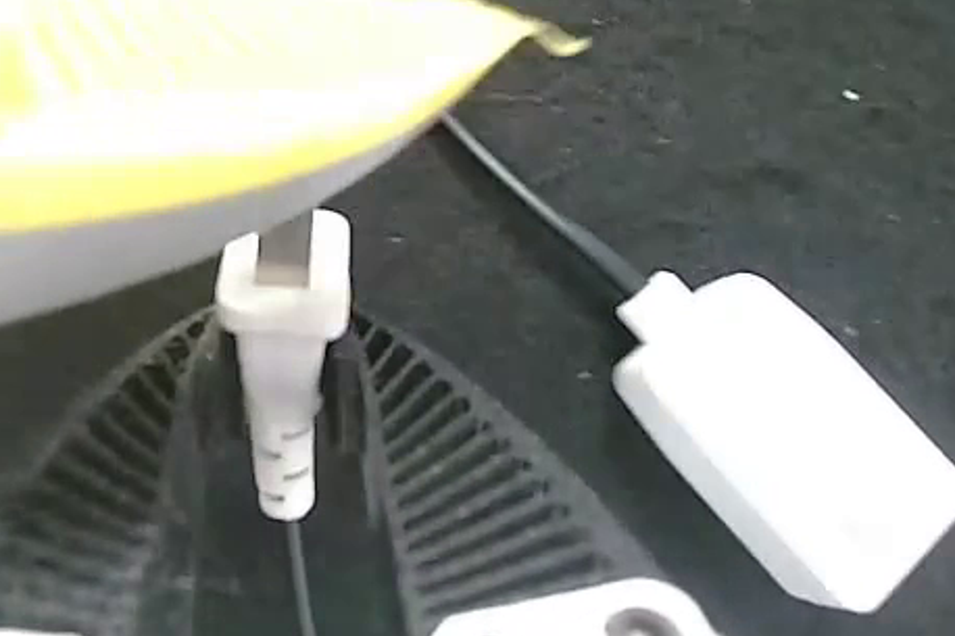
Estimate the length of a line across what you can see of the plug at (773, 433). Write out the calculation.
Real size ≈ 3.3 cm
Edges: (703, 499), (853, 360)
Size in the image = sqrt((853 - 703)^2 + (499 - 360)^2) = 205 px
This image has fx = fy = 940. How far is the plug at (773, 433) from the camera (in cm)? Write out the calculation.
Distance = focal length * real size / size in the image = 940 * 3.3 / 205 = 15.1 cm
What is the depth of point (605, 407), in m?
0.17
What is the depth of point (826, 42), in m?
0.18
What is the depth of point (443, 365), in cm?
11.3
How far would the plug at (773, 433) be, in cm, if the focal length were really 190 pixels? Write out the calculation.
Distance = focal length * real size / size in the image = 190 * 3.3 / 205 = 3.1 cm
